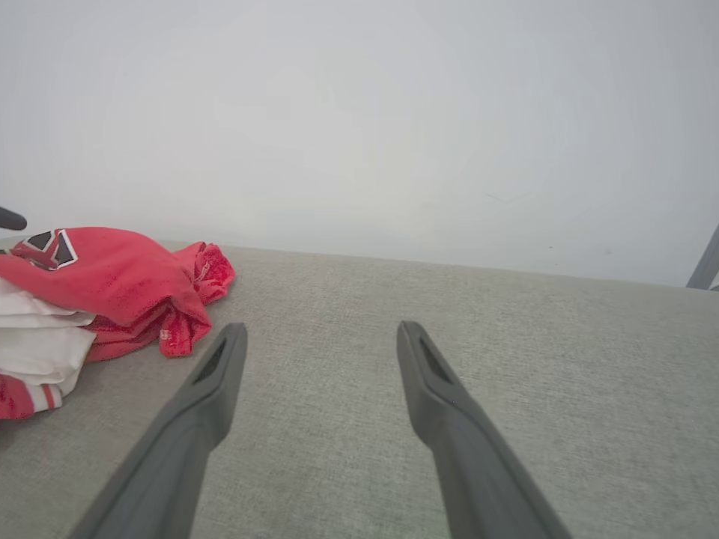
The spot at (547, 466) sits 19.1 centimeters from the camera.
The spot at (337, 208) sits 52.8 centimeters from the camera.
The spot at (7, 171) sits 57.7 centimeters from the camera.
